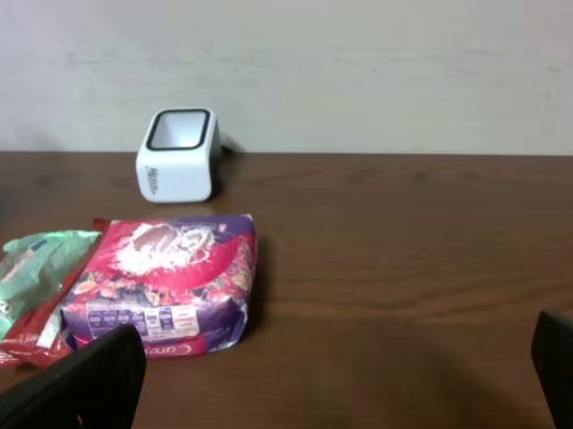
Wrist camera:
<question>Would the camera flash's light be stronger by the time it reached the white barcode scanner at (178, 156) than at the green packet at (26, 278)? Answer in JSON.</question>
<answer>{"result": "no"}</answer>
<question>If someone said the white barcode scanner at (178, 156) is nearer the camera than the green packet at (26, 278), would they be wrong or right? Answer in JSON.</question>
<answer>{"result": "wrong"}</answer>
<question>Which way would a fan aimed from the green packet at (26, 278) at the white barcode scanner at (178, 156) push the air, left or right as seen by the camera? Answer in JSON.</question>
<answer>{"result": "right"}</answer>
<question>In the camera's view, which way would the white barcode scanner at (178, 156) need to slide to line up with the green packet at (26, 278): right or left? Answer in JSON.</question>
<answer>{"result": "left"}</answer>
